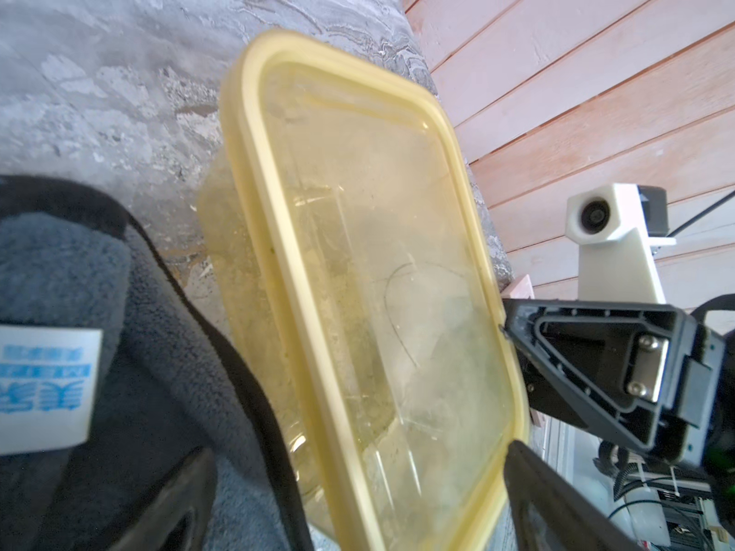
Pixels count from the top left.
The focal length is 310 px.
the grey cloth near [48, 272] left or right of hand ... left
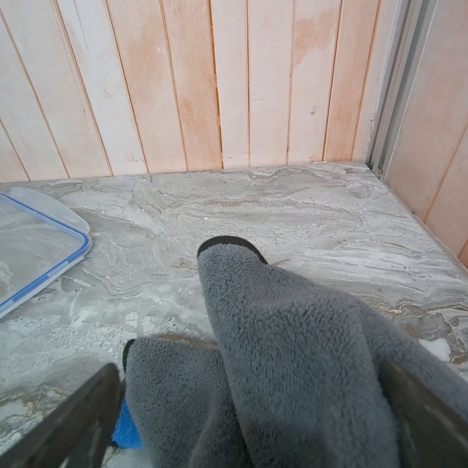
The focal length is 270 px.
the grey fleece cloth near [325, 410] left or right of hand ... right
